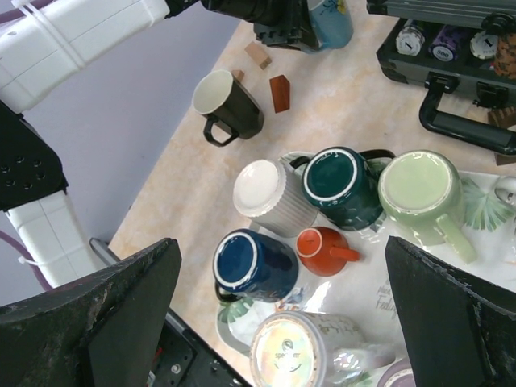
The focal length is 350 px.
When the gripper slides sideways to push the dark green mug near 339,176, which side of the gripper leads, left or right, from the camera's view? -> right
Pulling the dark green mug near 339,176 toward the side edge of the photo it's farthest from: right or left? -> left
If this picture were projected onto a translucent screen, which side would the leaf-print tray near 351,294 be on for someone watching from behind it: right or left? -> left
